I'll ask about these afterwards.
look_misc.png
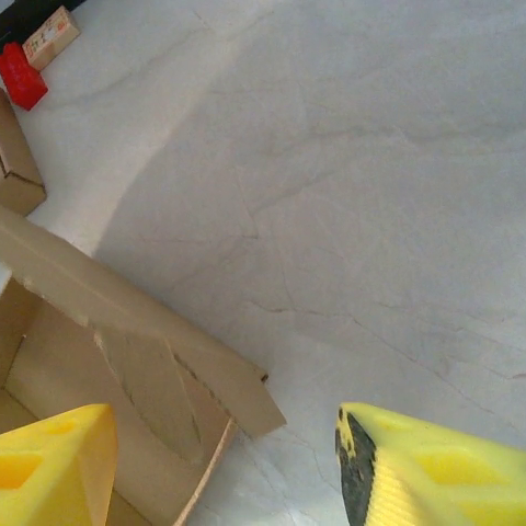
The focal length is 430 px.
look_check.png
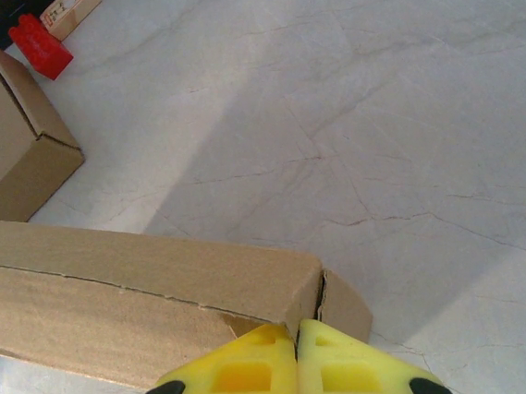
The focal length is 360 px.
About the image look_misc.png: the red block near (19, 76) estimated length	64 millimeters
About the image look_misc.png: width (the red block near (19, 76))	33 millimeters
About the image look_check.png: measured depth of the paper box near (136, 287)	93 millimeters
